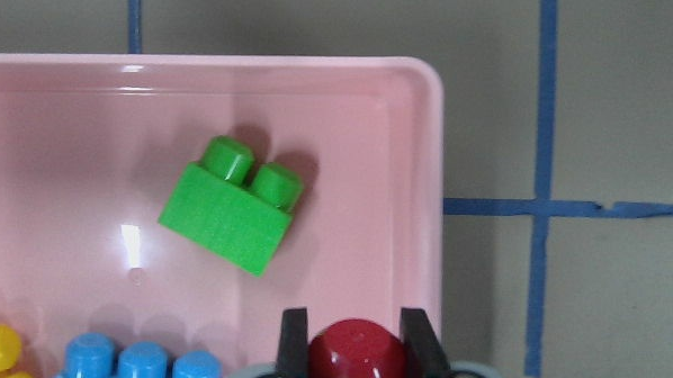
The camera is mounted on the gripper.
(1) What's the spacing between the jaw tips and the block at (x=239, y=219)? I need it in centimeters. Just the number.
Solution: 13.4
